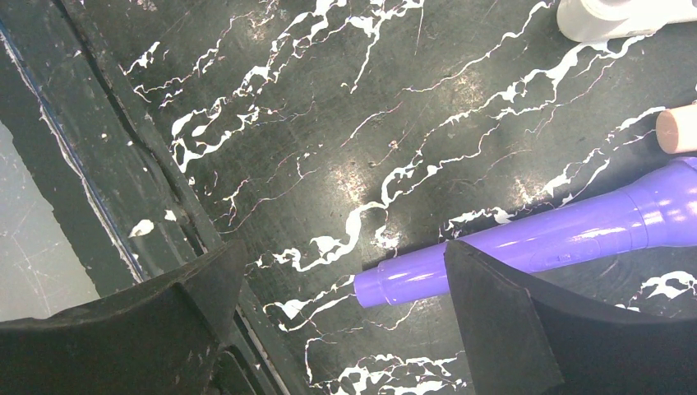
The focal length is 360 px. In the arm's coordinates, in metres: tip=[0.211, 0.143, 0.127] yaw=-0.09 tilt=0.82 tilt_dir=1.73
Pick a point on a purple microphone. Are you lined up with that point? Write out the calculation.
Purple microphone: pixel (639, 217)
Going straight down, the gripper lands at: (384, 214)
Gap right in the image ≈ 0.143 m
Gap up in the image ≈ 0.007 m
Image right, in the arm's axes = (cos(yaw), sin(yaw)) = (cos(-0.09), sin(-0.09)) = (0.996, -0.090)
Image up, in the arm's axes = (-sin(yaw), cos(yaw)) = (0.090, 0.996)
Move = gap right × image right + gap up × image up = 0.143 × (0.996, -0.090) + 0.007 × (0.090, 0.996) = (0.143, -0.006) m
Goal = tip + move = (0.211, 0.143) + (0.143, -0.006) = (0.354, 0.137) m
Distance to move = √(0.143² + (-0.006)²) = 0.143 m
Lined up (within 0.02 m)? 0.143 ≥ 0.02, so no
